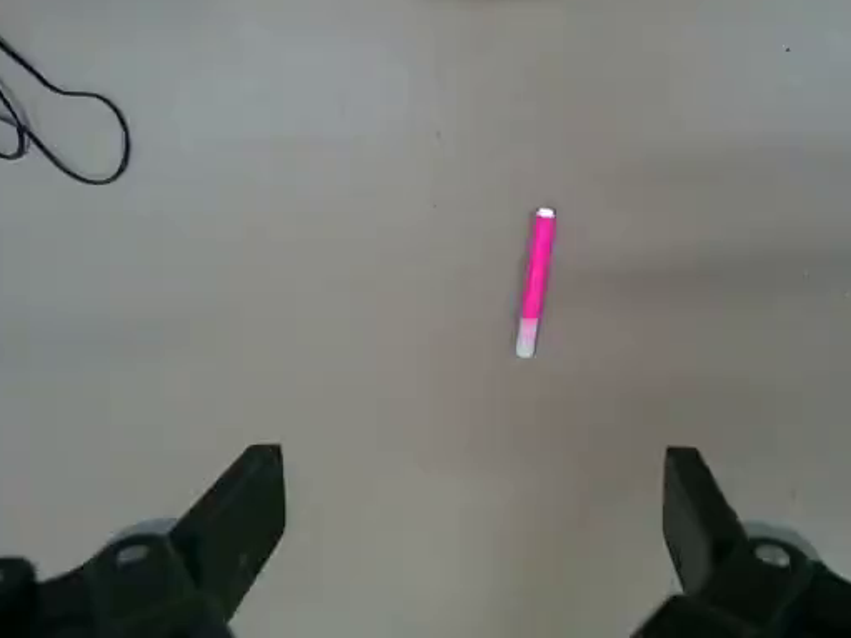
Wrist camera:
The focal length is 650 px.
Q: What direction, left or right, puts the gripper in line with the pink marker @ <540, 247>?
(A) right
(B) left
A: (A) right
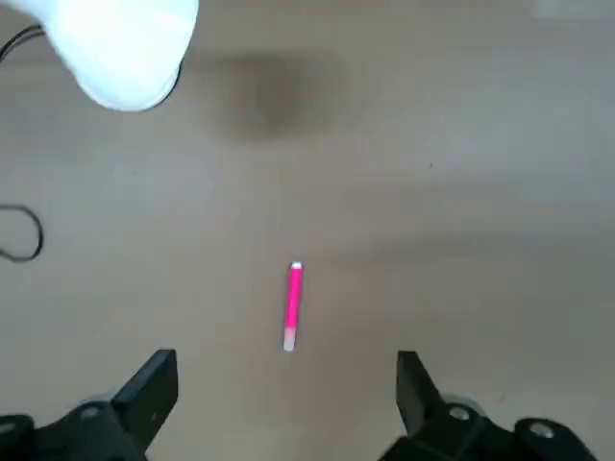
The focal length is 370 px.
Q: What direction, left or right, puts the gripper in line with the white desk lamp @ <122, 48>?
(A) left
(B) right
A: (A) left
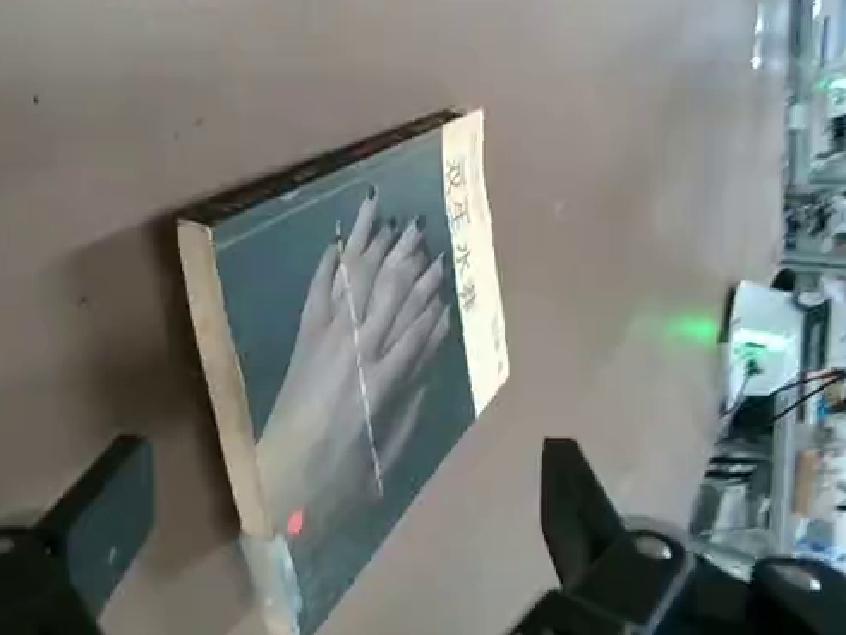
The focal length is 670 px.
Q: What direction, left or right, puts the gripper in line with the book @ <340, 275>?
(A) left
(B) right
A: (A) left
